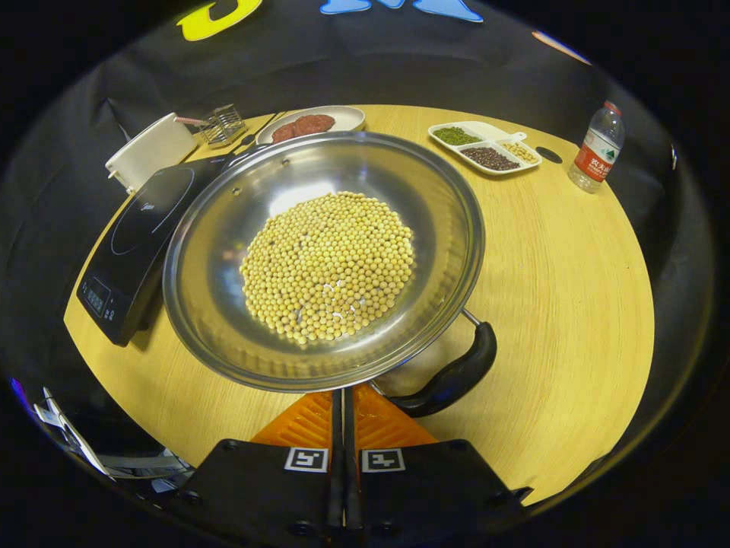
Query: How far apart are the spot at (328, 125) and the spot at (226, 350) in real space, point to point?
Result: 0.454 metres
Query: What's the length of the vector from the spot at (350, 144) to the spot at (403, 182)?
Result: 0.068 metres
Query: Tell me the distance from the viewpoint to the spot at (226, 350).
Result: 0.140 metres
Query: How much distance separates the camera from the spot at (328, 125)?
Result: 0.384 metres
